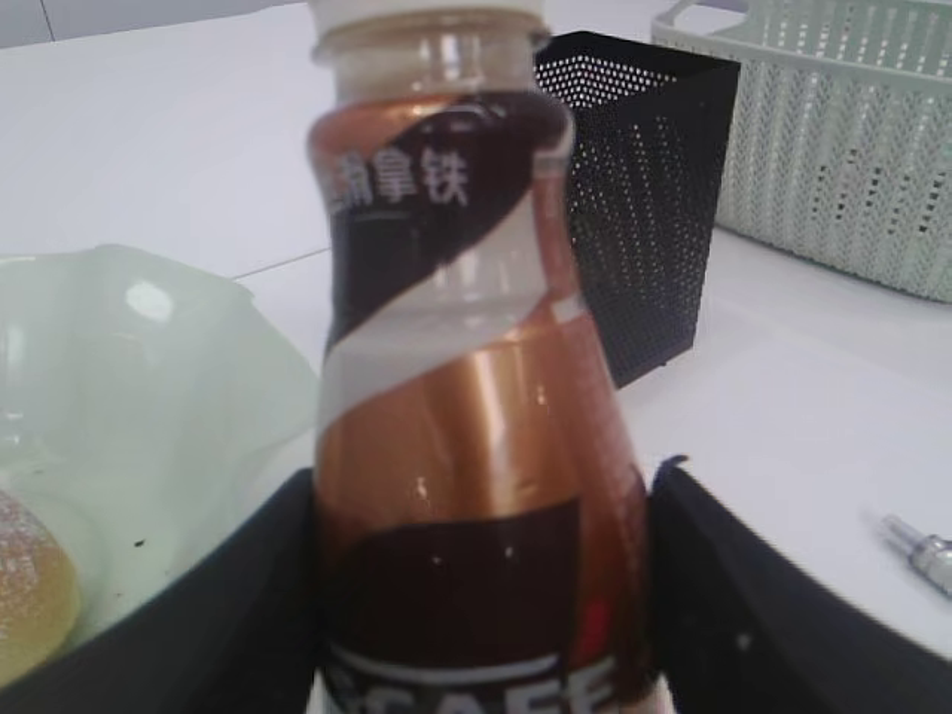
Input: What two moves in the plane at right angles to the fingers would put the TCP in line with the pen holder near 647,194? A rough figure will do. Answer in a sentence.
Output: To center the pen holder near 647,194 on the tool axis, the gripper moves 49 millimetres right and 32 millimetres up.
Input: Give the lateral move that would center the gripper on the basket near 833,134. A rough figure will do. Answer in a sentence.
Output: The side offset from the fingertips to the basket near 833,134 works out to 142 millimetres right.
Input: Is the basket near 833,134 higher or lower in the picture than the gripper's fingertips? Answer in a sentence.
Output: The basket near 833,134 is higher in the picture.
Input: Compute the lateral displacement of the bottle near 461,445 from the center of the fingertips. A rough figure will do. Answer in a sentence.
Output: The arm's lateral step to align the jaws with the bottle near 461,445 is 4 millimetres left.
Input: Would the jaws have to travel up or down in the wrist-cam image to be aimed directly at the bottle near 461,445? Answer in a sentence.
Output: In my own camera frame, to point at the bottle near 461,445 I have to go up.
